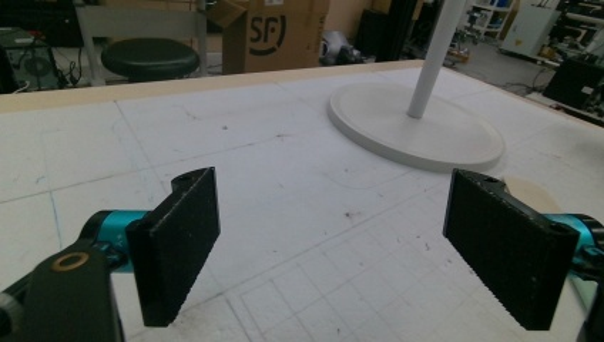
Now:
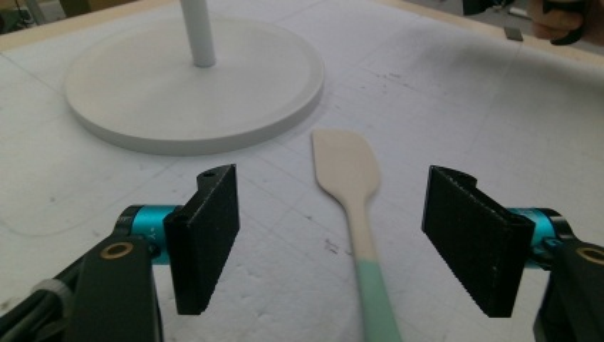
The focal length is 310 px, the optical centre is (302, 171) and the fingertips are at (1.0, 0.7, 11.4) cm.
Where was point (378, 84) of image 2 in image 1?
[543, 159]
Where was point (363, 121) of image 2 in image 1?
[538, 180]
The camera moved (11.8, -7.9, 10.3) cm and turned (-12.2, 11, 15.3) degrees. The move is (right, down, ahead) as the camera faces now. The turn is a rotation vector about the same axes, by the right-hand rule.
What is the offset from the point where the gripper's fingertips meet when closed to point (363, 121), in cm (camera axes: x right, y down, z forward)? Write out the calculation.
Same point in image 1: (538, 180)
Lens distortion: small
Without the rotation = (538, 180) rotated by (12.2, -11, -15.3) degrees = (448, 66)
Parallax in x = 448 - 363 = 85 px
Pixels from centre = 448 - 302 = 146 px
Depth = (focal length * move right - pixels from centre * move ahead) / parallax = (310 * 11.8 - 146 * 10.3) / 85 = (3658 - 1503.8) / 85 = 2154.2 / 85 = 25.3 cm
Right of the camera = (x - centre x) * depth / focal length = (363 - 302) * 25.3 / 310 = 5.0 cm
Down from the camera = (y - centre y) * depth / focal length = (121 - 171) * 25.3 / 310 = -4.1 cm
Offset = (right, down, depth) - fingertips = (5.0, -4.1, 25.3) - (1.0, 0.7, 11.4) = (4.0, -4.8, 13.9) cm
Between the fingers? no
